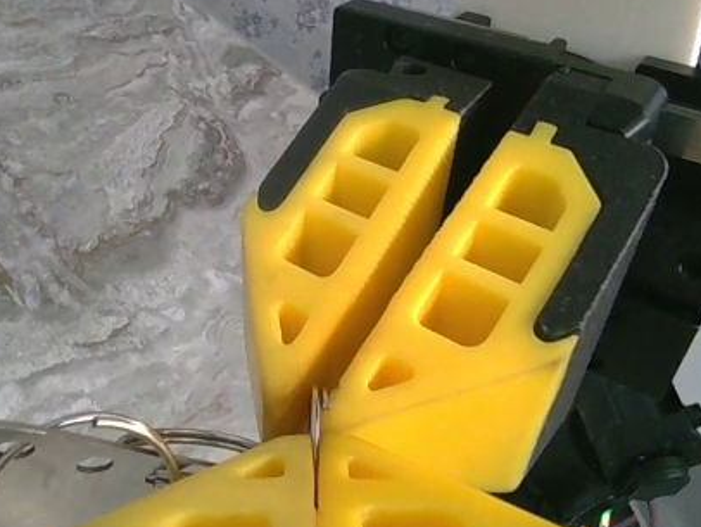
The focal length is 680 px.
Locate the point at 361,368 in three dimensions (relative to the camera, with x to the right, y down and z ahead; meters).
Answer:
(0.001, 0.015, 0.097)

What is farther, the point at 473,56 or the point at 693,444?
the point at 693,444

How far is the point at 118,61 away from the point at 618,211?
22.04 inches

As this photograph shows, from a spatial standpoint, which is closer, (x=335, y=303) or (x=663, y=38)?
(x=335, y=303)

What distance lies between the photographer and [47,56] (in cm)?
53.8

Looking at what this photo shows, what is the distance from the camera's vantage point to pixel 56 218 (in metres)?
0.453

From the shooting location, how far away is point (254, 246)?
110mm

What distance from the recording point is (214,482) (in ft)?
0.252

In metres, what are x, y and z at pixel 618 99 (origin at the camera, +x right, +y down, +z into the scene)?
(0.047, -0.029, 0.121)

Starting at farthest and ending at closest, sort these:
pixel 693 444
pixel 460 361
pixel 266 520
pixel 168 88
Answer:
pixel 168 88, pixel 693 444, pixel 460 361, pixel 266 520

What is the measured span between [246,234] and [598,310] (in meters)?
0.056

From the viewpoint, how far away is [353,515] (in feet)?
0.233

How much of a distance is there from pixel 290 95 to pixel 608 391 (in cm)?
40.9

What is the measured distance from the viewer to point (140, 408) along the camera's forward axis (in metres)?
0.408

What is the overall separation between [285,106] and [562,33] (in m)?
0.545

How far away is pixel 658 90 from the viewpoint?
12.4 centimetres

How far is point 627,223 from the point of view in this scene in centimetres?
10.6

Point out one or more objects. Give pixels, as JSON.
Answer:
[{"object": "keyring", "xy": [315, 415]}]
